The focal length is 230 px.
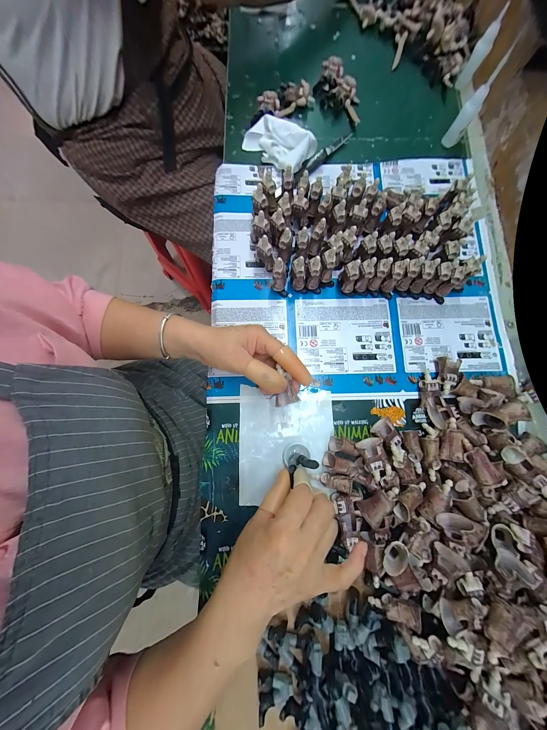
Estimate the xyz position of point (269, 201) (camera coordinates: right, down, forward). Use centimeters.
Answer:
(-0.6, -23.0, 32.7)

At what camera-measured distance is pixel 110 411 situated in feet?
0.68

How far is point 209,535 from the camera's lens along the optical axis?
0.914 feet

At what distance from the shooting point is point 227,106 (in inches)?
15.37

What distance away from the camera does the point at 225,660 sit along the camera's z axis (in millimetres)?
183

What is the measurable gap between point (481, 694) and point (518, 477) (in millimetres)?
199

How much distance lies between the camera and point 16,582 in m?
0.14

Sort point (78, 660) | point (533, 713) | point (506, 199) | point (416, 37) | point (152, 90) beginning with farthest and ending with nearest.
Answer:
point (152, 90)
point (416, 37)
point (506, 199)
point (533, 713)
point (78, 660)

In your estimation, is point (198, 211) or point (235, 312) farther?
point (198, 211)

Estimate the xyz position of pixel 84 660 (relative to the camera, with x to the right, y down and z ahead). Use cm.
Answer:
(-12.7, 19.8, 15.6)

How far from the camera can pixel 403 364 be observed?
320 mm

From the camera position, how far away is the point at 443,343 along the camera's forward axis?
0.33 meters

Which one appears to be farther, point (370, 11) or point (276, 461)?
point (370, 11)

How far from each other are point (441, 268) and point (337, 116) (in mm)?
325

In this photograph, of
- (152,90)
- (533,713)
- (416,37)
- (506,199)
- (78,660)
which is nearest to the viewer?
(78,660)

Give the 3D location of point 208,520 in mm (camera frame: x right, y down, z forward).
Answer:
(-78, 188, 281)

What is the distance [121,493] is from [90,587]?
0.191ft

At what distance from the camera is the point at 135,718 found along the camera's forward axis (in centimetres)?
19.0

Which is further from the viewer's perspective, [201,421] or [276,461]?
[201,421]

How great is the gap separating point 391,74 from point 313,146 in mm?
223

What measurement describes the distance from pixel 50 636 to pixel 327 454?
261mm

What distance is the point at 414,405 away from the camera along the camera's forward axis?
1.021ft

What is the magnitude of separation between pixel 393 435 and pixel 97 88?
755 millimetres
